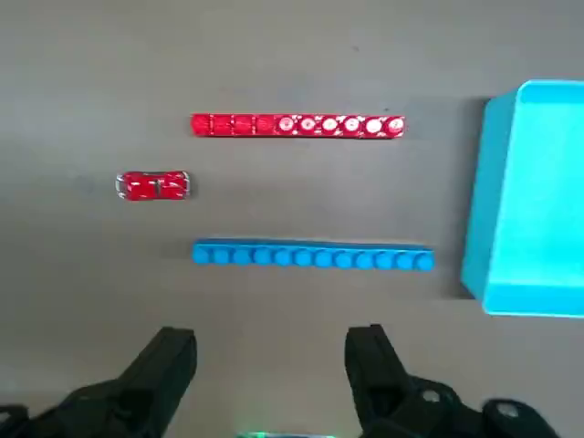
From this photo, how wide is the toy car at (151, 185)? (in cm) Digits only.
4.3
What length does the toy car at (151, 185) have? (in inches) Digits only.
4.8
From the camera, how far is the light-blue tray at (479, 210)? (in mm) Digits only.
540
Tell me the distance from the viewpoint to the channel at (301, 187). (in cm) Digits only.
57.1
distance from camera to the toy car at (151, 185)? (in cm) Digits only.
54.4
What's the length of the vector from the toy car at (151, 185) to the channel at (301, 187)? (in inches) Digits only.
9.2
